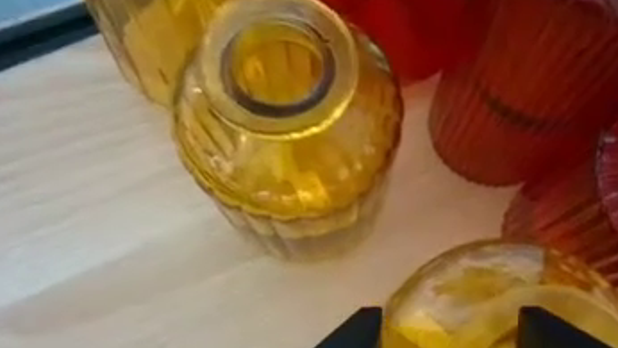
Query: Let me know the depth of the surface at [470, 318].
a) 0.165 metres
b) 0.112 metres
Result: b
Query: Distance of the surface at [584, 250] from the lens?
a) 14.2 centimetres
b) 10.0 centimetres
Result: a
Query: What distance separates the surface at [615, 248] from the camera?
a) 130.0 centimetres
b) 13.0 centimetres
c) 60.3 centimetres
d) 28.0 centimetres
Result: b
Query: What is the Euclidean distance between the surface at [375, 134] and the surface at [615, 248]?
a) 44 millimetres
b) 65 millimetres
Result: b
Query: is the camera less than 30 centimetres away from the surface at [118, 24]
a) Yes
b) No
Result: a
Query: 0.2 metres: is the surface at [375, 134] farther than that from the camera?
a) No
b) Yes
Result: a
